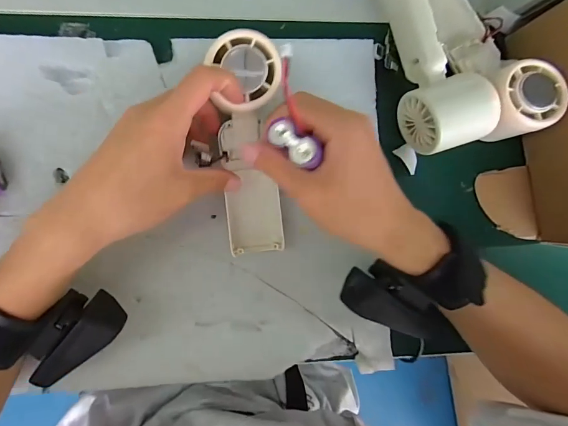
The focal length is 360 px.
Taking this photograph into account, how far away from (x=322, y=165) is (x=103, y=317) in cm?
17.5

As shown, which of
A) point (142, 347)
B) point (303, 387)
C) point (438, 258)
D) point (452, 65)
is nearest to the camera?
point (438, 258)

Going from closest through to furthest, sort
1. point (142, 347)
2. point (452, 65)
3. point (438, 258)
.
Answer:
point (438, 258), point (142, 347), point (452, 65)

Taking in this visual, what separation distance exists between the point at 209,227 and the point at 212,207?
0.02 metres

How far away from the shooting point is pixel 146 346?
0.913 feet

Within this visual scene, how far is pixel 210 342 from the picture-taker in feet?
0.95

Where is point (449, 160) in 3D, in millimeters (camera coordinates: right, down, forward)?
(145, -49, 339)

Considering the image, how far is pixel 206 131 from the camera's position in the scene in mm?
273

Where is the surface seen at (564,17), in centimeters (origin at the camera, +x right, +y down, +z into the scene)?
(21.8, -15.6, 30.1)

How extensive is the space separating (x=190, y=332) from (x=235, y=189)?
121mm

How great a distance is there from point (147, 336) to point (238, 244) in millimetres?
101

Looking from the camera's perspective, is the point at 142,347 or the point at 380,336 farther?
the point at 380,336

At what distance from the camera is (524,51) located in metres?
0.34

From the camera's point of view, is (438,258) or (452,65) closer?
(438,258)

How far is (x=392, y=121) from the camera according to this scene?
0.33m

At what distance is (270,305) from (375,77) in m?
0.21

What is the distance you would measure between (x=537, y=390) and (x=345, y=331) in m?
0.13

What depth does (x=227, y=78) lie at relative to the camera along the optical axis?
219mm

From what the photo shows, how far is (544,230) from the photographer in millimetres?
352

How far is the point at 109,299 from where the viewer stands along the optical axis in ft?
0.80

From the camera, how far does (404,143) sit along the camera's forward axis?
33.4cm

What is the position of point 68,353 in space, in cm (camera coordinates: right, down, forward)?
(-14.2, 9.2, 22.7)

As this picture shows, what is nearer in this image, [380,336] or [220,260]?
[220,260]
